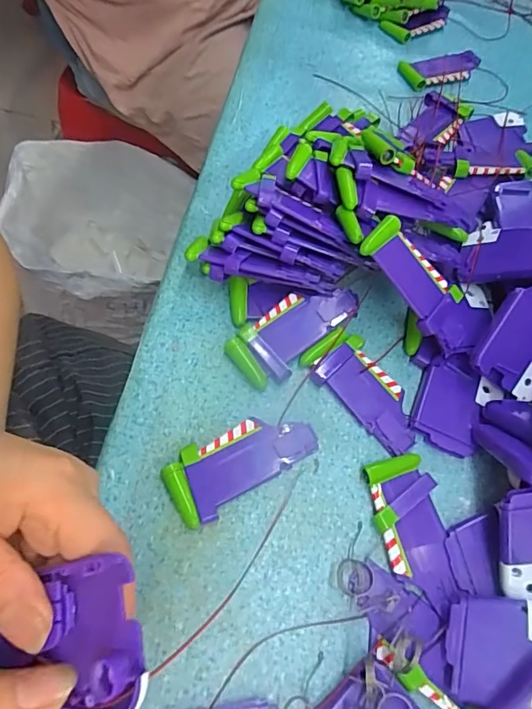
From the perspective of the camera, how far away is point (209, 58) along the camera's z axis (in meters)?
0.687

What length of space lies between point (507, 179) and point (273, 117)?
0.208 m

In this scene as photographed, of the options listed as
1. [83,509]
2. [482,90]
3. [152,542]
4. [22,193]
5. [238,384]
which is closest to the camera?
[83,509]

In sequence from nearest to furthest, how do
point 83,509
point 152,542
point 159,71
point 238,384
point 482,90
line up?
point 83,509 → point 152,542 → point 238,384 → point 482,90 → point 159,71

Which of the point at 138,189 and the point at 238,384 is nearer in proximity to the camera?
the point at 238,384

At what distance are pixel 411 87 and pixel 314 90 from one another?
0.305 feet

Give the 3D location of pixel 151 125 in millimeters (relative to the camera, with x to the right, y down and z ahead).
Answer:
(-171, -348, 739)

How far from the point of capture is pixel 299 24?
494 mm

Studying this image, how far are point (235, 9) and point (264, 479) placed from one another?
2.379 feet

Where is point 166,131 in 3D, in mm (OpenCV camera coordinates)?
(-147, -336, 733)

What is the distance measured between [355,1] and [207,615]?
22.25 inches

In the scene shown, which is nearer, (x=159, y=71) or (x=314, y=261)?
(x=314, y=261)

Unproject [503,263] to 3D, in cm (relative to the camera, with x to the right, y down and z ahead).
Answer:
(16.0, -6.3, 32.3)

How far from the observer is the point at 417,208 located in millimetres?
338

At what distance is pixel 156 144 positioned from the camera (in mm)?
826

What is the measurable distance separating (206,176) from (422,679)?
364 mm

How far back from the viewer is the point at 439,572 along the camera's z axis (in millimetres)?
276

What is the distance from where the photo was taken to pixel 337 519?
0.294 meters

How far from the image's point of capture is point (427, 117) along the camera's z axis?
433mm

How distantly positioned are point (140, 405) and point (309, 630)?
162 millimetres

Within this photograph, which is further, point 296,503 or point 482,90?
point 482,90

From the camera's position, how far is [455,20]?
49.7 cm

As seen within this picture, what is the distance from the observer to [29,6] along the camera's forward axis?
1.621 m
